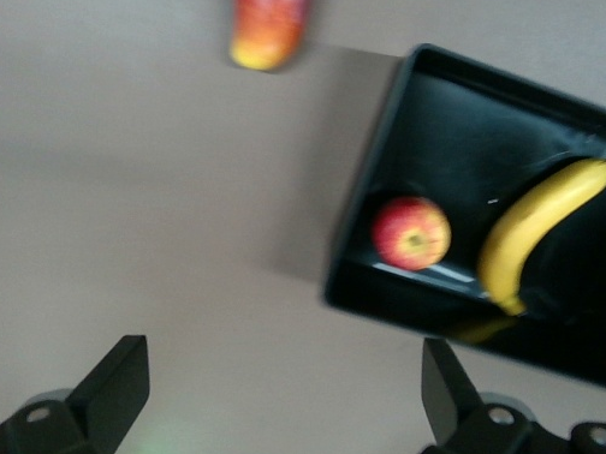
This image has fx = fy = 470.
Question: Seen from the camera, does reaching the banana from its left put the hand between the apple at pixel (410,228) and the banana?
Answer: Yes

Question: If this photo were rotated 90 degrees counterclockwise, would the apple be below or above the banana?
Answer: Below

